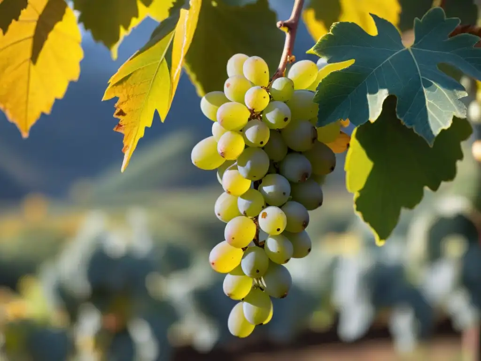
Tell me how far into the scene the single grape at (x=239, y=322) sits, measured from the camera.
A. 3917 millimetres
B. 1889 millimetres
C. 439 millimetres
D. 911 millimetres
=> C. 439 millimetres
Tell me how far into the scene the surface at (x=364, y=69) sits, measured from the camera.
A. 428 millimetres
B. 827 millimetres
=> A. 428 millimetres
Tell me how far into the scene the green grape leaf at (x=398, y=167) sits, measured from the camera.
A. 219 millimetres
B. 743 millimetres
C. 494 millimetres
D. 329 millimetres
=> C. 494 millimetres
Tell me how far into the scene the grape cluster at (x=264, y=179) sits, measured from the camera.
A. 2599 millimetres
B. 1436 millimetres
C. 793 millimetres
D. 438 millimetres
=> D. 438 millimetres
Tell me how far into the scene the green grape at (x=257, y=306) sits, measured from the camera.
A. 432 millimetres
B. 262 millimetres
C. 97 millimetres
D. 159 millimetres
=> A. 432 millimetres
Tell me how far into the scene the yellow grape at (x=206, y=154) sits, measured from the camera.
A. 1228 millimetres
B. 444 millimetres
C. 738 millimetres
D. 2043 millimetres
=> B. 444 millimetres
